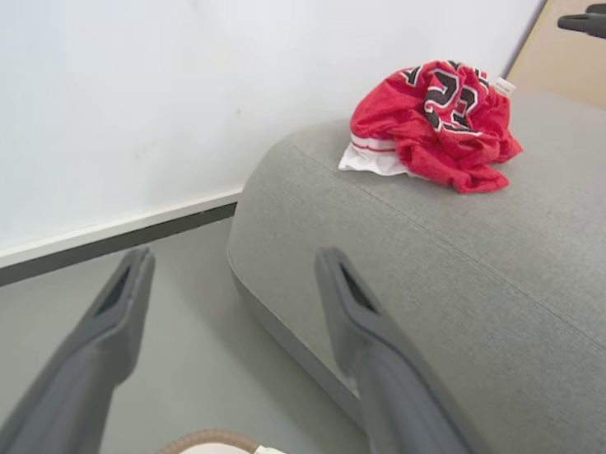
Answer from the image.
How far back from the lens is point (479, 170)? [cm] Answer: Close to 46.8 centimetres.
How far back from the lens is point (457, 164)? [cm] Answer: Close to 46.8 centimetres.
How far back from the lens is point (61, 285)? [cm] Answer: Close to 60.9 centimetres.
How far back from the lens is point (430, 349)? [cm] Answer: Close to 42.7 centimetres.
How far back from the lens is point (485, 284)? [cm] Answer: Close to 40.8 centimetres.
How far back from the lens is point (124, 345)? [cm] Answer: Close to 7.9 centimetres.
